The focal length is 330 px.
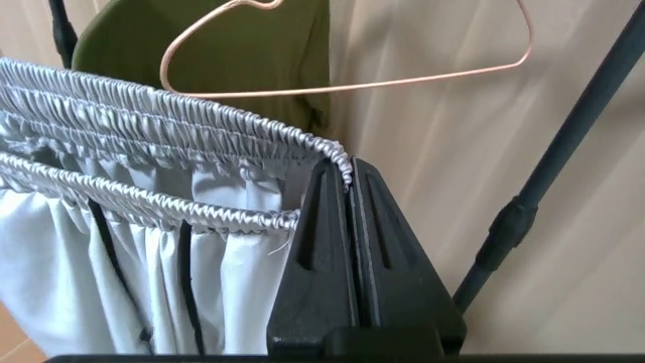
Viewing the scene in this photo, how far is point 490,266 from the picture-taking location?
34.6 centimetres

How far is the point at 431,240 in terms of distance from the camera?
0.734 m

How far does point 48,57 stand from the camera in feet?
2.792

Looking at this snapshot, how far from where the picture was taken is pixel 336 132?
70.3 centimetres

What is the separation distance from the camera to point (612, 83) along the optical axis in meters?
0.232

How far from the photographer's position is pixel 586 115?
24.9 centimetres
